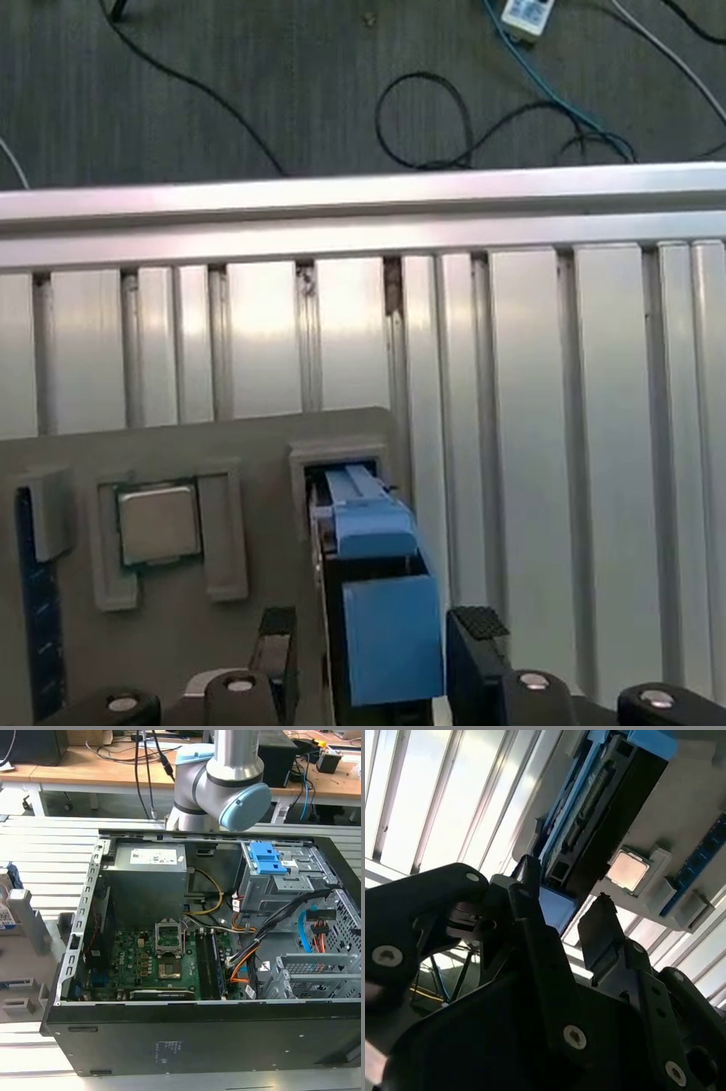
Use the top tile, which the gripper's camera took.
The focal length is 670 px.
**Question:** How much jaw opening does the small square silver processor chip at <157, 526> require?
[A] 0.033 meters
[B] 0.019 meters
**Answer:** A

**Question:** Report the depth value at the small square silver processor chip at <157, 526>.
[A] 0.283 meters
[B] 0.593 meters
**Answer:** A

